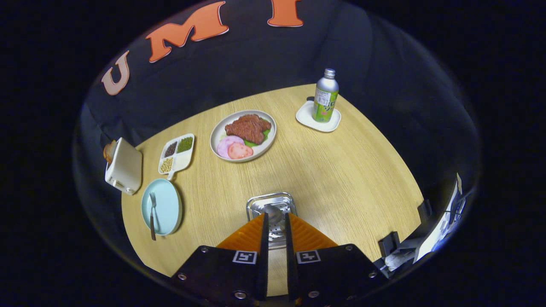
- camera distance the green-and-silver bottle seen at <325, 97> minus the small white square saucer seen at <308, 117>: -10.6 cm
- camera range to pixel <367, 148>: 34.4 cm
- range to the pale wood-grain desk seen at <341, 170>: 31.6 cm
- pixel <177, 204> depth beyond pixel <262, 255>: 20.2 cm
